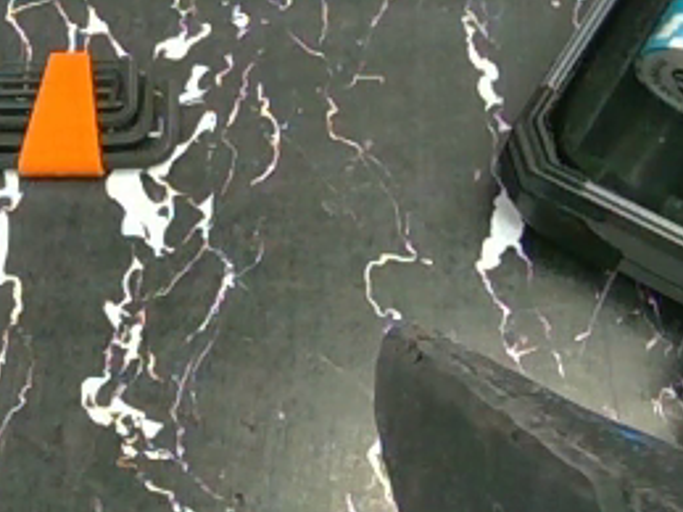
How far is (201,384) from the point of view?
395mm

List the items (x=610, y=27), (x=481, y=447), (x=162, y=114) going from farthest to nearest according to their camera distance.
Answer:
1. (x=162, y=114)
2. (x=610, y=27)
3. (x=481, y=447)

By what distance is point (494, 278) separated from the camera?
41.0 cm

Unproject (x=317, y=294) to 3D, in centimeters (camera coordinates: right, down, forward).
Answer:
(-1.0, 1.3, 40.7)

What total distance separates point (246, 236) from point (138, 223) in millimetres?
39

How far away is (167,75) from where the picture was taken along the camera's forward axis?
17.02 inches

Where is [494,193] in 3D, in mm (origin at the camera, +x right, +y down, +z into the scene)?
(50, -22, 420)

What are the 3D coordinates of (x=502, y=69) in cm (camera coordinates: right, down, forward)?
(5.5, -6.7, 43.5)

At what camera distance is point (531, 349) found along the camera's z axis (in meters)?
0.402

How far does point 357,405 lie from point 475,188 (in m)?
0.087

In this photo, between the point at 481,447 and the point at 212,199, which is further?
the point at 212,199

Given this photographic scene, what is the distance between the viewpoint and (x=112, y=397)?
1.289 feet

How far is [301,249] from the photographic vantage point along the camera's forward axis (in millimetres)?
411

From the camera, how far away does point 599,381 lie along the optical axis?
0.400 m

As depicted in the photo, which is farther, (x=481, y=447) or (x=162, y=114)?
(x=162, y=114)

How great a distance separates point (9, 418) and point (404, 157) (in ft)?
0.551

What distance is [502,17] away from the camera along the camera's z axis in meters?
0.442

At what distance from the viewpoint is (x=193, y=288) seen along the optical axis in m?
0.406

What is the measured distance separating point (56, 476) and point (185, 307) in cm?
7.4

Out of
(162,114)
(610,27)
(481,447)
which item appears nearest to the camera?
(481,447)

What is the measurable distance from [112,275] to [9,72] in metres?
0.093

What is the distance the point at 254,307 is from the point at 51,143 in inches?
3.80
